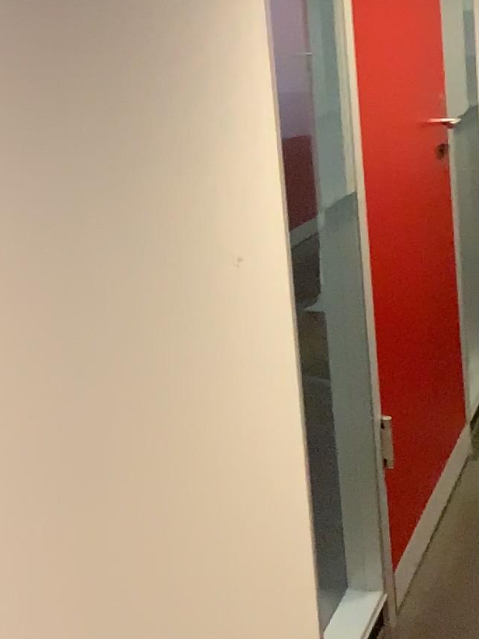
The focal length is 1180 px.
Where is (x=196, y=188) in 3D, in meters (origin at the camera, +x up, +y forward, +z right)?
(0.19, 1.75, -0.06)

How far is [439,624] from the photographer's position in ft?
9.07

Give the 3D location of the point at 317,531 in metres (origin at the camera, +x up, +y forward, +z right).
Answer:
(-0.45, 2.55, 0.17)

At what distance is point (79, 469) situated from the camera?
4.78 ft

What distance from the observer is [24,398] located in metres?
1.34

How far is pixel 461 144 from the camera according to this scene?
3.60m

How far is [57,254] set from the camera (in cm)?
139

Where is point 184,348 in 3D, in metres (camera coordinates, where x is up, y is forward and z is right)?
(-0.04, 1.73, -0.08)

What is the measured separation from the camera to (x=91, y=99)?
1.44 m

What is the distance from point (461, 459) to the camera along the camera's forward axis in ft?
11.7

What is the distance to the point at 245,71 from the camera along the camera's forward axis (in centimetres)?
196

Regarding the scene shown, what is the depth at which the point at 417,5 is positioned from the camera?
123 inches
